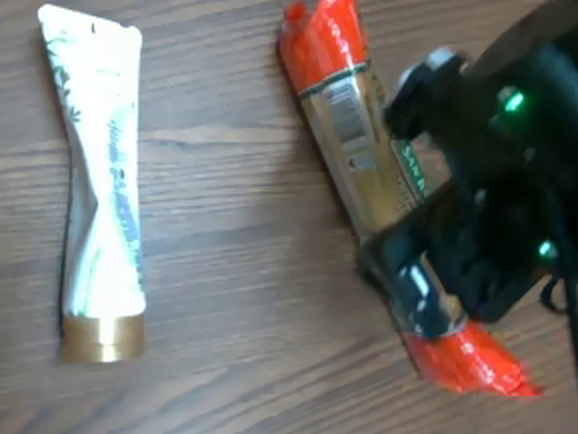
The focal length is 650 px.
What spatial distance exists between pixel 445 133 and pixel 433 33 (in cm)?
23.1

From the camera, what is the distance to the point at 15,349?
0.397 metres

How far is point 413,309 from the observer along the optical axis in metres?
0.341

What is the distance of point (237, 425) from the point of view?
0.439 meters

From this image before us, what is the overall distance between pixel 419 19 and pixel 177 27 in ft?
0.634

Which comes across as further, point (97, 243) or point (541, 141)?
point (97, 243)

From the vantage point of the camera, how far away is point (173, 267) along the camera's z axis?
432 millimetres

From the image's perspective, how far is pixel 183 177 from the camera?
0.439m

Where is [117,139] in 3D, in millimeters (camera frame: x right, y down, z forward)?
(-104, -47, 387)

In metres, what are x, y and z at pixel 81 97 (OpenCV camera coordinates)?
(-0.121, -0.070, 0.371)

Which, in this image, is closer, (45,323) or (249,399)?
(45,323)

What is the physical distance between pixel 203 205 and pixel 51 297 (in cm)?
11.4

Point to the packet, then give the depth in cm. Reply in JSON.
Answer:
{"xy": [349, 139], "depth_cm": 43.5}

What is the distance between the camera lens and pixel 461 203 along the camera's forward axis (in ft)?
1.059

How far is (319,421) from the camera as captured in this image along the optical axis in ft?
1.502

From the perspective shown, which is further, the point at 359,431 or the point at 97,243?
the point at 359,431

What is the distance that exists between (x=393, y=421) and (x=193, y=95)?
0.891 ft

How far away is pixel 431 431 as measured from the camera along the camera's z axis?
0.486 meters
